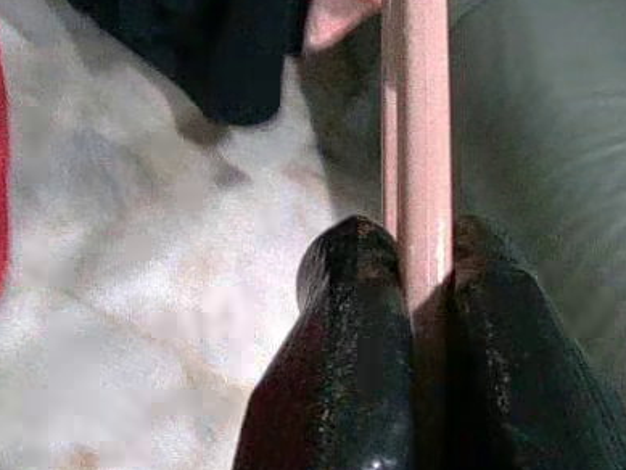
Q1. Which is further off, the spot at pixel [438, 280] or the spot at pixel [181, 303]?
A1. the spot at pixel [181, 303]

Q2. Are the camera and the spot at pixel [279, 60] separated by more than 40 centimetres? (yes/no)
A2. yes

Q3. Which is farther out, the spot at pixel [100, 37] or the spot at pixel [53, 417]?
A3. the spot at pixel [100, 37]

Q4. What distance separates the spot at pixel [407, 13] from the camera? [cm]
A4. approximately 8.6 centimetres

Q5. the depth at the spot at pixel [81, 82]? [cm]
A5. approximately 94.1 centimetres

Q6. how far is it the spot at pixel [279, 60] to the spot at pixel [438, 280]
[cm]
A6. approximately 69.8 centimetres

